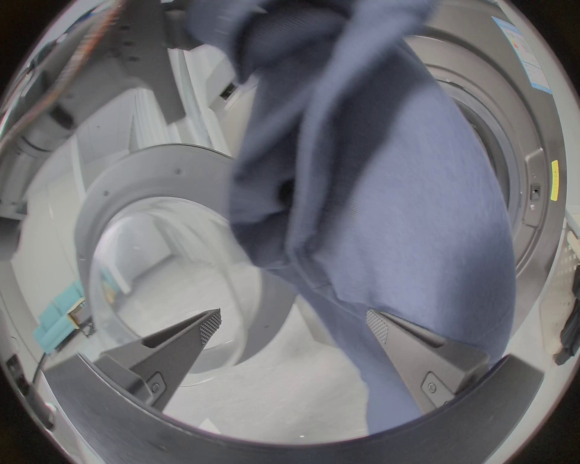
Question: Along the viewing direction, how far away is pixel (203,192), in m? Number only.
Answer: 0.202

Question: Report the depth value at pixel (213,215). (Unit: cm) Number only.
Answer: 21.4

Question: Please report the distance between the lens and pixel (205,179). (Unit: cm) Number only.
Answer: 20.0

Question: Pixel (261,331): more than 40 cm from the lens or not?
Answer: nope

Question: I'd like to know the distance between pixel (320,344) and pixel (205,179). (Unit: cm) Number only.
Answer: 60.3

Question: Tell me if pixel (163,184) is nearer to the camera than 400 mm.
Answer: yep

